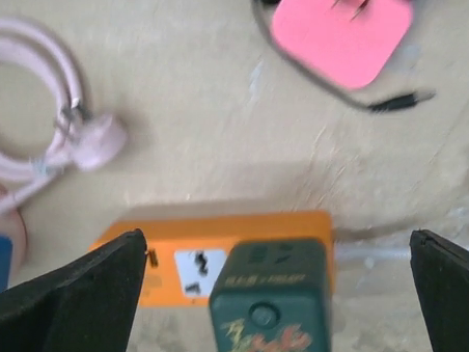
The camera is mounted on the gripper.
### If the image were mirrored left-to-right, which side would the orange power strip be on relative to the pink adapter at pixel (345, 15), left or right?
Right.

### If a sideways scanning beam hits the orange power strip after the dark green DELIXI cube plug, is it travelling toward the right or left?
Left.

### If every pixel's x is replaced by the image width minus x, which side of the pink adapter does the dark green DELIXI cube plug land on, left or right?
Right.

